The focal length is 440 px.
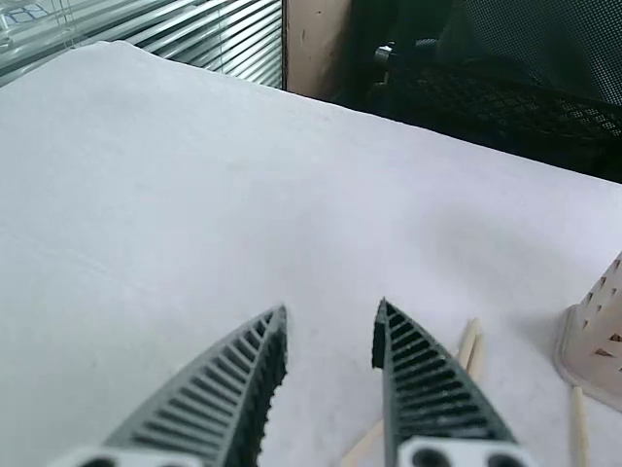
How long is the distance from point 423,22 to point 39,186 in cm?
65.7

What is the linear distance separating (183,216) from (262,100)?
0.20 meters

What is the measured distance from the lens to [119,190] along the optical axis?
37.1 cm

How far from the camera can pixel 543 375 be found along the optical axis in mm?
264

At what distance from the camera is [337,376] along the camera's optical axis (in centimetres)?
25.9

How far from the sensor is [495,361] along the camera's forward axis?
269 millimetres

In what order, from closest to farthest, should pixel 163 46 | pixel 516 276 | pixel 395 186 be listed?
1. pixel 516 276
2. pixel 395 186
3. pixel 163 46

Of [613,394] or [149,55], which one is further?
[149,55]

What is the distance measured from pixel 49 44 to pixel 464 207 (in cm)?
55.7

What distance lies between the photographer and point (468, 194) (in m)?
0.39

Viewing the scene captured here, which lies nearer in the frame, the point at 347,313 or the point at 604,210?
the point at 347,313

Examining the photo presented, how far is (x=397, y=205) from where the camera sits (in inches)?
14.63

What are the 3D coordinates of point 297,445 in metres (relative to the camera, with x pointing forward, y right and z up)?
(0.230, -0.008, -0.111)

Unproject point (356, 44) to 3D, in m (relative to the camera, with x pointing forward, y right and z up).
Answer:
(1.151, 0.114, 0.490)

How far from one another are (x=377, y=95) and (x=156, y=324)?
0.69 meters

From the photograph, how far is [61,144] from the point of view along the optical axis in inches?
16.33

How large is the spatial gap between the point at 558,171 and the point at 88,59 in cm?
54.8

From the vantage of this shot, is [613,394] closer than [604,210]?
Yes

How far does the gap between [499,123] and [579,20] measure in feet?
0.59

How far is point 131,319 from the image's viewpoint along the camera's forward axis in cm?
28.1

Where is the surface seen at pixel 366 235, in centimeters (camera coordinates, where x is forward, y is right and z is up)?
(34.4, 4.3, -0.3)

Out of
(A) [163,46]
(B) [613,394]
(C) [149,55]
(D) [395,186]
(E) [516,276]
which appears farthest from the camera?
(A) [163,46]

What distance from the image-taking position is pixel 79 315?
28.2cm
